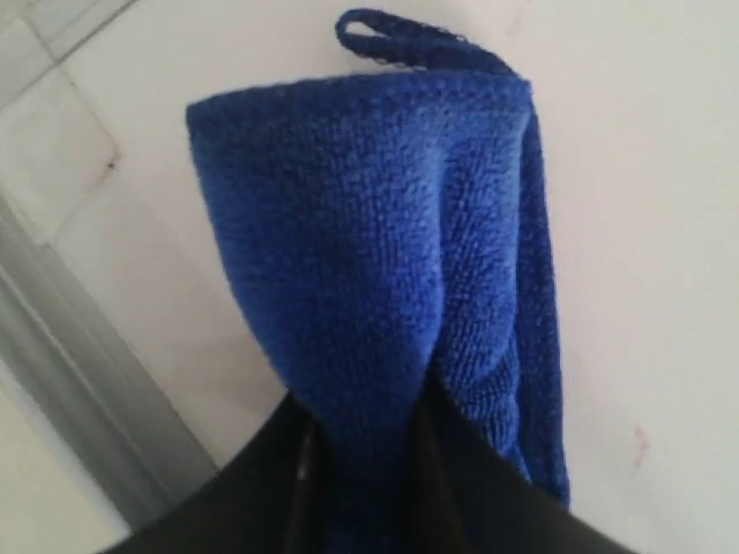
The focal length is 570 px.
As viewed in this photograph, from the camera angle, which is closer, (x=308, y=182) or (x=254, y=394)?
(x=308, y=182)

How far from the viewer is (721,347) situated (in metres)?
0.14

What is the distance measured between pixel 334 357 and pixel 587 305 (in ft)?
0.27

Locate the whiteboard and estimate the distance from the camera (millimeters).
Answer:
(647,173), 142 millimeters

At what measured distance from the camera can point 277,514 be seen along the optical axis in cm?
6.7

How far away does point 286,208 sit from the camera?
83 millimetres

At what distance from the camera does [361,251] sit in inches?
3.36

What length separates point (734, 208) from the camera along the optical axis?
0.14 m

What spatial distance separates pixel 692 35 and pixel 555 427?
101 millimetres

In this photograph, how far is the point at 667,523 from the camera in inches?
5.77

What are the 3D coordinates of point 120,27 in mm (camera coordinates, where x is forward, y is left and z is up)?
(140, 60, 55)

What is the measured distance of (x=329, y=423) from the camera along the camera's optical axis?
89 millimetres

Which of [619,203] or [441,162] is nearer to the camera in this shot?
[441,162]

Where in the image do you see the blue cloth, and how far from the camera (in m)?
[381,242], 0.086 m

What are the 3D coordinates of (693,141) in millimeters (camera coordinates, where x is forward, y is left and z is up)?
(141, -80, 27)

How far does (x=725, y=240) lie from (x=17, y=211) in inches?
6.83

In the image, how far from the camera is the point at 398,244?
8.7cm

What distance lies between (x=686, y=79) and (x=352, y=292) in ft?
0.35
